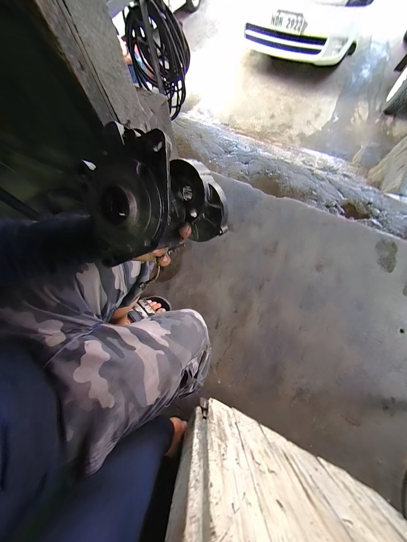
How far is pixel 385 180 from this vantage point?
1356mm

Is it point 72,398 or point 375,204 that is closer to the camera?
point 72,398

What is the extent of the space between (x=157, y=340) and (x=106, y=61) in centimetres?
68.1

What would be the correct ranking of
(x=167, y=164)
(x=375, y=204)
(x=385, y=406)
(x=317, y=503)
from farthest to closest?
1. (x=375, y=204)
2. (x=385, y=406)
3. (x=317, y=503)
4. (x=167, y=164)

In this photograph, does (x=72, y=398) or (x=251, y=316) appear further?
(x=251, y=316)

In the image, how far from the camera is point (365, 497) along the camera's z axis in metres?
0.469

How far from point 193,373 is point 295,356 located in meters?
0.413

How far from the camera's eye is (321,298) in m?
0.701

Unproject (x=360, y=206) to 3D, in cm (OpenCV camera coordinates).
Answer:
(95.3, -39.2, 109.6)

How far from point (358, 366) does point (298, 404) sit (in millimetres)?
249

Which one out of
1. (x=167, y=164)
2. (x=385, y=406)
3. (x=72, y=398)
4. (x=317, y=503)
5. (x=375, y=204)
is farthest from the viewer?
(x=375, y=204)

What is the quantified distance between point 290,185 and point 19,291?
1358mm

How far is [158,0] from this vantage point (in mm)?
738

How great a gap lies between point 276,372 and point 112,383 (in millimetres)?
539

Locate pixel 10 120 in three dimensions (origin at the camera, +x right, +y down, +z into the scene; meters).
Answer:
(-0.794, -0.620, 0.742)

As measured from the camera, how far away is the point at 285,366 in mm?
638

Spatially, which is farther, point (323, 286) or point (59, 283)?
point (323, 286)

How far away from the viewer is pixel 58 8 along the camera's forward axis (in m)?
0.330

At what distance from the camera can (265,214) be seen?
827 mm

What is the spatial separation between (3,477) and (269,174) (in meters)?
1.473

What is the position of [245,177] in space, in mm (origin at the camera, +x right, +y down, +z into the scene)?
(276, -621, 1193)

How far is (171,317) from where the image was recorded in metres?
0.479

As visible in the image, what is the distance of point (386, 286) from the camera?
2.346ft
